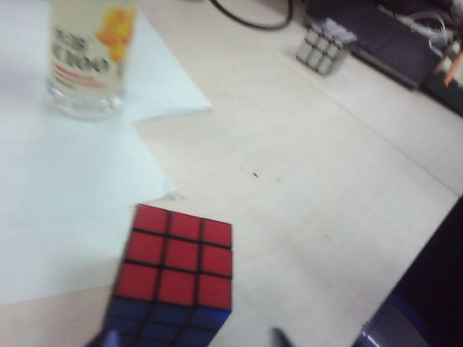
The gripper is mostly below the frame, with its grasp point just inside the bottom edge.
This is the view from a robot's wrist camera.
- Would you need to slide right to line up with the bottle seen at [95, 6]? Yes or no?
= no
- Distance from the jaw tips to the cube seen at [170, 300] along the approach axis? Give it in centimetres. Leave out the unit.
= 6.5
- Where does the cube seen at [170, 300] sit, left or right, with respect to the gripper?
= left
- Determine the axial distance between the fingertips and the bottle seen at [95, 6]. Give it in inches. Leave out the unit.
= 8.8
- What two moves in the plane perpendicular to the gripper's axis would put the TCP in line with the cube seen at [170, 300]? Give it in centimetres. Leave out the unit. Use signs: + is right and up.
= (-1.9, -5.8)
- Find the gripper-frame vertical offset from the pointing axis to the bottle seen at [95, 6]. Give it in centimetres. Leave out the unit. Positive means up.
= 5.4
